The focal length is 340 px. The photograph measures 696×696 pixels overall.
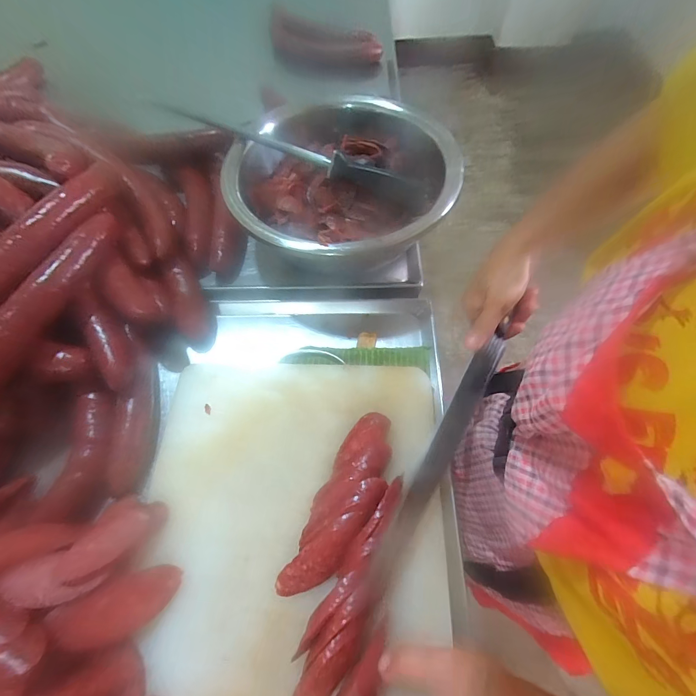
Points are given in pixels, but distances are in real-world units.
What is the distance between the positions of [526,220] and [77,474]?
0.517 meters

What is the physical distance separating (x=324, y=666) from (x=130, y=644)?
0.178m

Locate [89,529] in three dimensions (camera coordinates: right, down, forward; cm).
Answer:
(-24.2, 17.0, 32.0)

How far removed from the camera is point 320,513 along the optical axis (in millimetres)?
313

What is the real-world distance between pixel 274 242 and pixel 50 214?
0.765 ft

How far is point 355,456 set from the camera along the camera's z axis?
0.335 m

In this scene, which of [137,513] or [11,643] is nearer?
[11,643]

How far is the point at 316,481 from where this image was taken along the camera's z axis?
0.349m

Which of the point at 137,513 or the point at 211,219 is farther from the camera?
the point at 211,219

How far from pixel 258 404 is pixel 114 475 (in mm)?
161

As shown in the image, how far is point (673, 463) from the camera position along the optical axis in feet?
0.546

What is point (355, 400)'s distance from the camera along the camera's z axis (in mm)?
384

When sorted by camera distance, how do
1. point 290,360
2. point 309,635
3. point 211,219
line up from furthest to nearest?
point 211,219
point 290,360
point 309,635

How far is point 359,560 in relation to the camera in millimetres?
284

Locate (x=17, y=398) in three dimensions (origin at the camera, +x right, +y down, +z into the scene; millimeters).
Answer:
(-366, 56, 377)

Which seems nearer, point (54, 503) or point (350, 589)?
point (350, 589)

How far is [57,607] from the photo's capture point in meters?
0.278

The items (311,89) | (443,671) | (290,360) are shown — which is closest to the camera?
(443,671)

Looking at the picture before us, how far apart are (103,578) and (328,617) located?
200mm

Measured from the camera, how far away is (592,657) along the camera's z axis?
0.244 metres

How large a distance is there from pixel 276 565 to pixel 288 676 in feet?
0.256

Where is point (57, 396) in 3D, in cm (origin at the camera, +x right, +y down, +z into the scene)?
(-33.7, 5.6, 39.6)

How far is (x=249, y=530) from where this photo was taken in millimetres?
330
